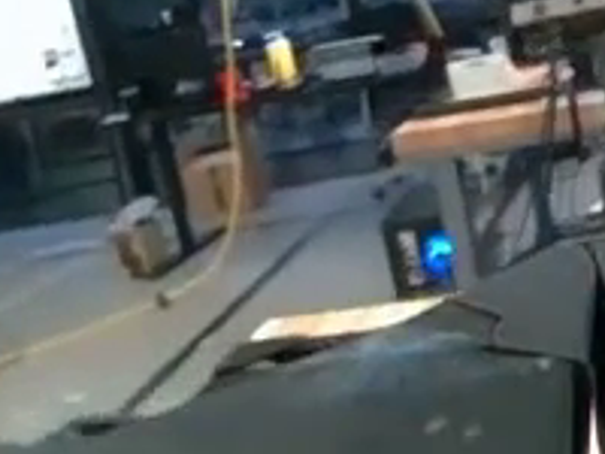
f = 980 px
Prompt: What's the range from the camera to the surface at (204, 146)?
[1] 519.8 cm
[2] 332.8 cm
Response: [1]

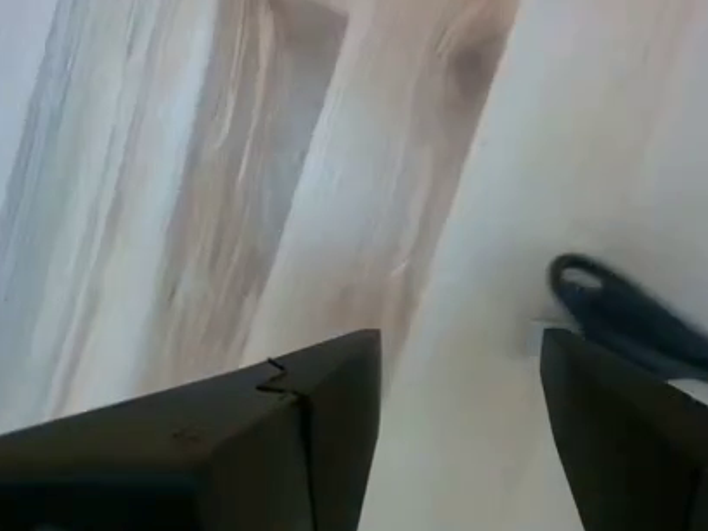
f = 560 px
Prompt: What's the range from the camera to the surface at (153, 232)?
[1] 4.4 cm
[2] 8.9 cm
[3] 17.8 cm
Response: [3]

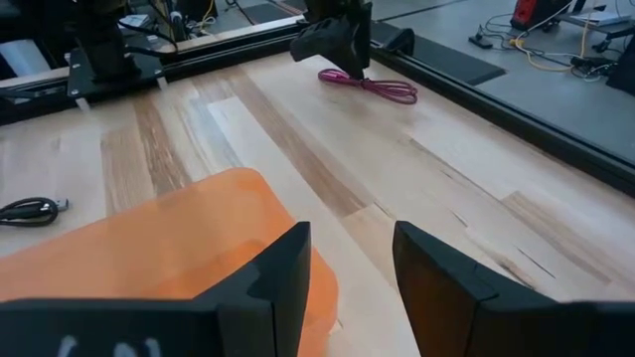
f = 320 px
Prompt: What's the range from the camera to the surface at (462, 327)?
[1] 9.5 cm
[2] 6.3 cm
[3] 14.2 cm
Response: [2]

